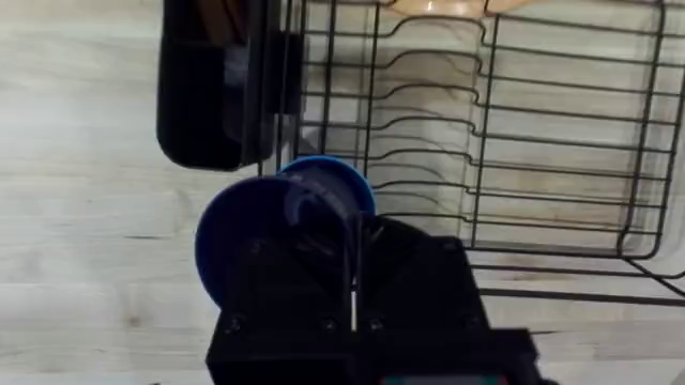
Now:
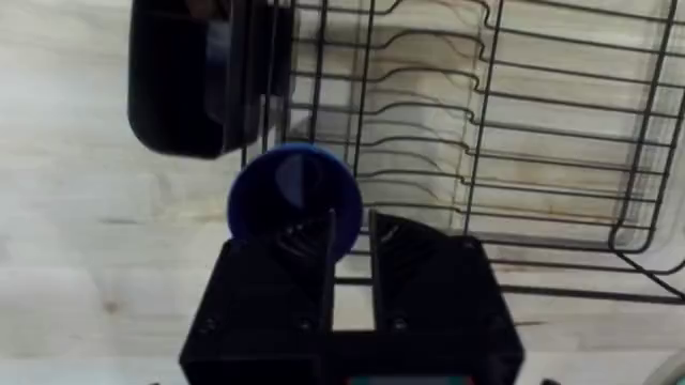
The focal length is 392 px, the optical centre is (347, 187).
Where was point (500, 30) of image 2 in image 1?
[496, 47]
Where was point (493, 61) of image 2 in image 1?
[492, 76]
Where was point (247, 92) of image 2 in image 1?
[263, 110]
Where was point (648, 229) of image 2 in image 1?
[655, 234]
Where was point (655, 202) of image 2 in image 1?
[660, 208]
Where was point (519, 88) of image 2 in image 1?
[519, 101]
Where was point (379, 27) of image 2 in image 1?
[383, 48]
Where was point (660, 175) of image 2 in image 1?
[663, 181]
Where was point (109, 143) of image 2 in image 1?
[133, 164]
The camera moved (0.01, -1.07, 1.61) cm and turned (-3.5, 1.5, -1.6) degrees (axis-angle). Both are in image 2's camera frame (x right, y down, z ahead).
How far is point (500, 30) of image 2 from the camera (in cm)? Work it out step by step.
Match in image 1: (496, 47)
Lens distortion: small
Corrected for the turn = (496, 47) rotated by (3.5, -1.5, 1.6) degrees = (492, 25)
Disparity in x = 492 - 500 = -8 px, too small to triangulate
Depth by eye: about 35.1 cm
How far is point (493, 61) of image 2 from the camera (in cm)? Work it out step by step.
Match in image 1: (492, 76)
Lens distortion: small
Corrected for the turn = (492, 76) rotated by (3.5, -1.5, 1.6) degrees = (486, 55)
Disparity in x = 486 - 493 = -7 px, too small to triangulate
Depth by eye: about 35.5 cm
